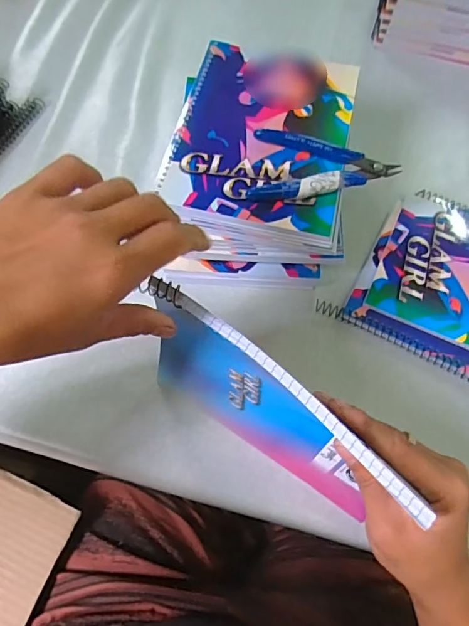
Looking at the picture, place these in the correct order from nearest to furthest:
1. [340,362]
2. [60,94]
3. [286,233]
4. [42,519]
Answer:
1. [286,233]
2. [340,362]
3. [42,519]
4. [60,94]

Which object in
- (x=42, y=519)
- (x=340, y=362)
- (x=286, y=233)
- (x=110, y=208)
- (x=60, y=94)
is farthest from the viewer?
(x=60, y=94)

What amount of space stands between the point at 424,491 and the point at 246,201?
23.7 centimetres

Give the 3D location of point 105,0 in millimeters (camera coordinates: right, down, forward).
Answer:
(-170, -411, 591)

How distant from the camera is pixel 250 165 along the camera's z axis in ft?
1.224

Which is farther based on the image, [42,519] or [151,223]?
[42,519]

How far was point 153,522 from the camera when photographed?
18.41 inches

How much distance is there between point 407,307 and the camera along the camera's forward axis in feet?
1.327

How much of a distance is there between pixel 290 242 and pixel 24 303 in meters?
0.231

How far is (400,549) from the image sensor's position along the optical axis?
251 millimetres

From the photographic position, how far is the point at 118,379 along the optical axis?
0.384 metres

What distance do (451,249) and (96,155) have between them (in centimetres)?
37.8

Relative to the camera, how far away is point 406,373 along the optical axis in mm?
392

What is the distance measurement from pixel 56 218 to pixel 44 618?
1.301 feet

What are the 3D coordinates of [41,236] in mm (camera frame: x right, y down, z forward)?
(-84, -33, 196)

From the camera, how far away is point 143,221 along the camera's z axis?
0.725ft

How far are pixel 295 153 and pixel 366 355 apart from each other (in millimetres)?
185

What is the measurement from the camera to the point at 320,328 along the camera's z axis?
408 mm

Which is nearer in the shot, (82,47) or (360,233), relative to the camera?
(360,233)

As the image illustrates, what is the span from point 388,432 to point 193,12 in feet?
1.929

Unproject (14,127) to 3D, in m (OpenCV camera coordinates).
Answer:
(-0.239, -0.202, 0.490)

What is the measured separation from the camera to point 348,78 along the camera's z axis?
414mm
